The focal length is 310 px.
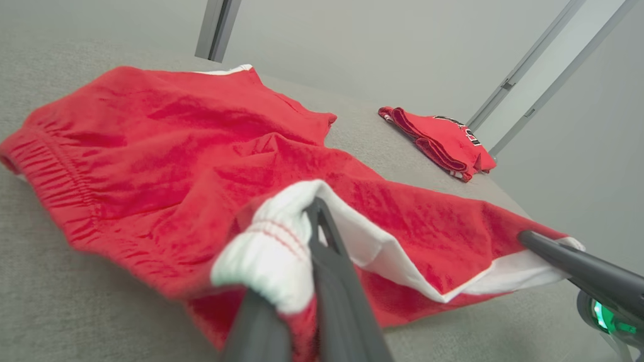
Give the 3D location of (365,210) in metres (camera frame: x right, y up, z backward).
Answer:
(0.033, -0.022, -0.234)

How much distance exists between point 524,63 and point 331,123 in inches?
40.55

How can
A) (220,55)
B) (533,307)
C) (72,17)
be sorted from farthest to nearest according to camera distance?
(220,55)
(72,17)
(533,307)

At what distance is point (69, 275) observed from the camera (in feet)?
0.47

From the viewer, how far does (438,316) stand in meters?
0.26

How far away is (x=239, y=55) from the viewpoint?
2.416 ft

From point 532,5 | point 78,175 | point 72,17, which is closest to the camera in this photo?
point 78,175

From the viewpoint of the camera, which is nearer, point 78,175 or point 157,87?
point 78,175

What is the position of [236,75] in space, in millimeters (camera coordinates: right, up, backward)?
(-99, 123, -359)

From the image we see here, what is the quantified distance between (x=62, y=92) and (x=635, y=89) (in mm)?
1225

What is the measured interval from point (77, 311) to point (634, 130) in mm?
1208

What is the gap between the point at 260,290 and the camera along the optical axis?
66mm

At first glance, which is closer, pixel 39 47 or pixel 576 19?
pixel 39 47

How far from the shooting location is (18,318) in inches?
4.86

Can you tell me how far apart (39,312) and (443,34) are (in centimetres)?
103.5

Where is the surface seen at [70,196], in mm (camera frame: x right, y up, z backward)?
(-119, -7, -140)

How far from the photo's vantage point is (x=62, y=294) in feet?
0.45

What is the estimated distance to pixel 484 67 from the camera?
1058mm

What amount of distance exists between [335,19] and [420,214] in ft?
2.23

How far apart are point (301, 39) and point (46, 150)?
2.343ft

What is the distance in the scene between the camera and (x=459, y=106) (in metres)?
1.16

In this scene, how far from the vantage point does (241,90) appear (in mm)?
330
